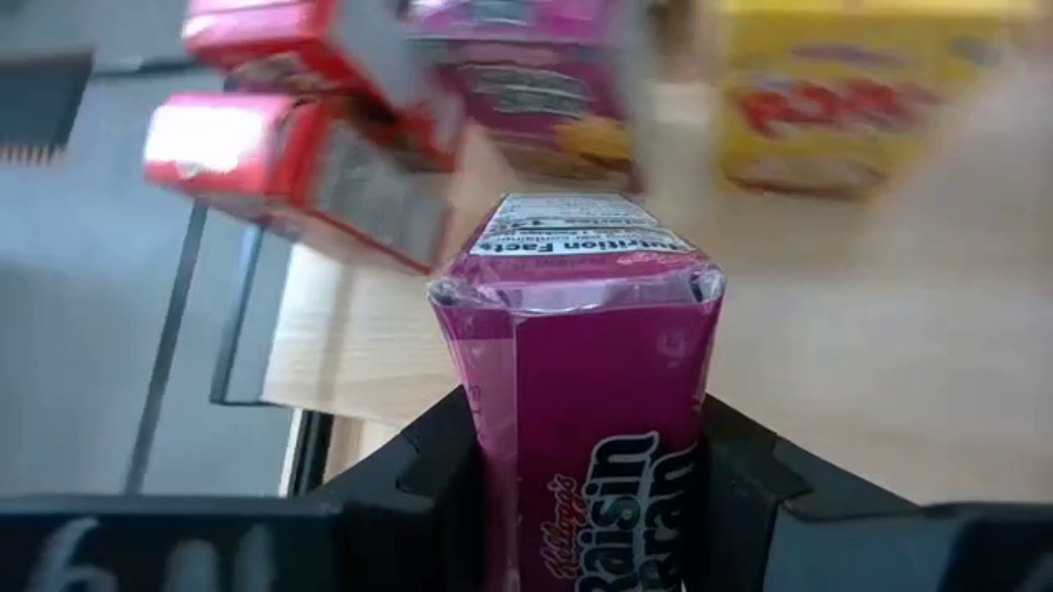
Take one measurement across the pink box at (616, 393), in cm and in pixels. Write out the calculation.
Actual size ≈ 3.2 cm
Endpoints: (466, 393), (703, 393)
Size in the image = 703 − 466 = 237 px
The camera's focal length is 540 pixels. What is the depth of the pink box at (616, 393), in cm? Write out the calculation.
Distance from the camera = focal length × actual size / size in the image = 540 × 3.2 / 237 = 7.3 cm
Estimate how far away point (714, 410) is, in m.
0.084
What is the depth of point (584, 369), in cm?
6.9
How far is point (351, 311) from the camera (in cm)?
31.3
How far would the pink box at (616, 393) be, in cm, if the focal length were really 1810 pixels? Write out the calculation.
Distance from the camera = focal length × actual size / size in the image = 1810 × 3.2 / 237 = 24.4 cm
